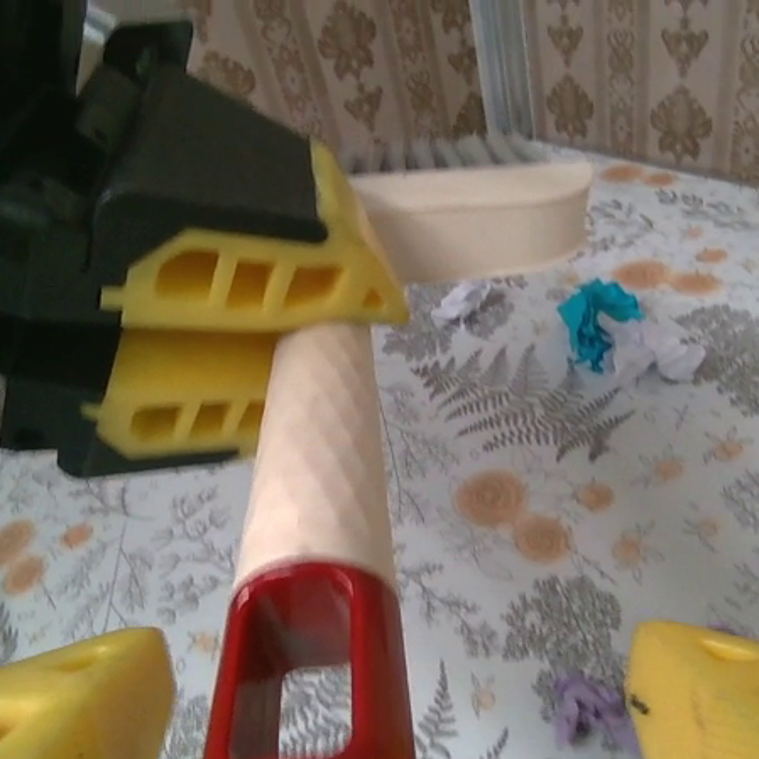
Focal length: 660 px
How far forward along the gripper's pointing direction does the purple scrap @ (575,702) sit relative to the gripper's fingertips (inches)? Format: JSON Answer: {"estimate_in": 5.0}
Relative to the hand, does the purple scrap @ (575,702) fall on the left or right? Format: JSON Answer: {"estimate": "right"}
